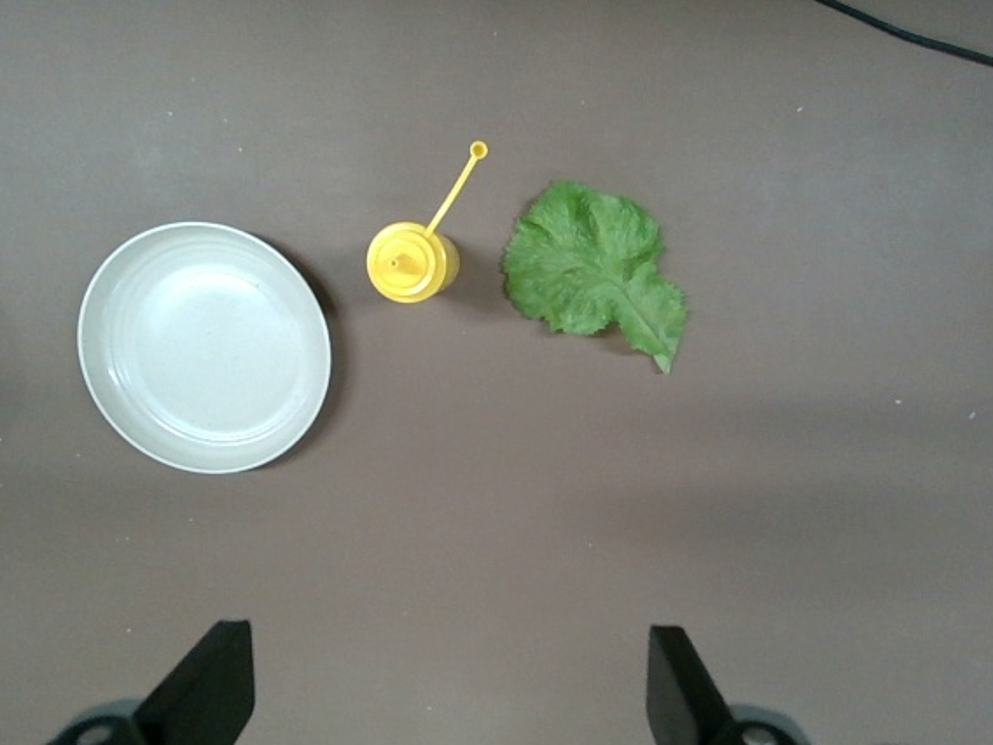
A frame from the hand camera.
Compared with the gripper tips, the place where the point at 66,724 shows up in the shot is lower.
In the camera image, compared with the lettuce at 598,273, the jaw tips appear lower.
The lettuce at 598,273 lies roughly 40.1 centimetres from the fingertips.
